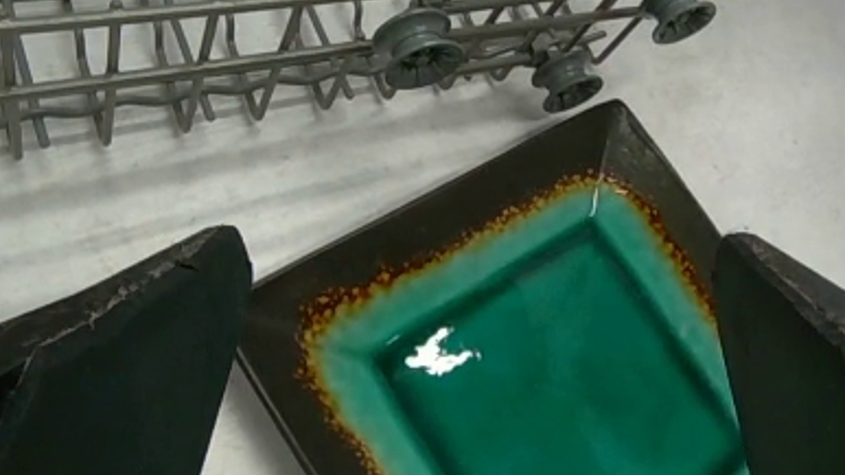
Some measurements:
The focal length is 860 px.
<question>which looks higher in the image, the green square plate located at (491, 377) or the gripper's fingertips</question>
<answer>the gripper's fingertips</answer>
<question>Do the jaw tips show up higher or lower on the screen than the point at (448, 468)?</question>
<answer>higher</answer>
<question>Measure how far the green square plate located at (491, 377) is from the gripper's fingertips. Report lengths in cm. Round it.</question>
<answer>roughly 19cm</answer>
